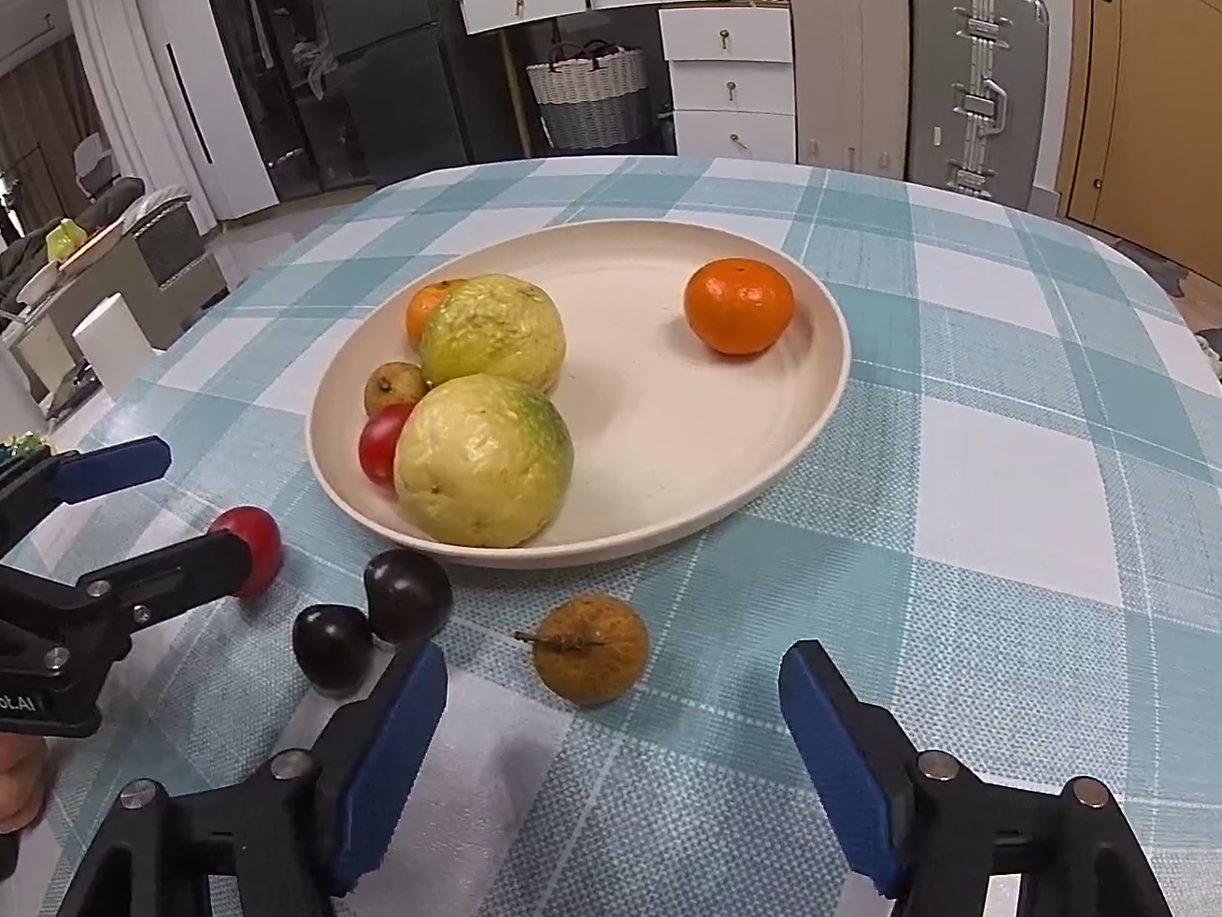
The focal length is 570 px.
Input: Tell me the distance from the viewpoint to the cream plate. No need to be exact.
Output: about 19 centimeters
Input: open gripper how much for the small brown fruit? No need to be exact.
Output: about 3 centimeters
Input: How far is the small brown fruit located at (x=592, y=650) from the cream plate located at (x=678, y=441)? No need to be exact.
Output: about 9 centimeters
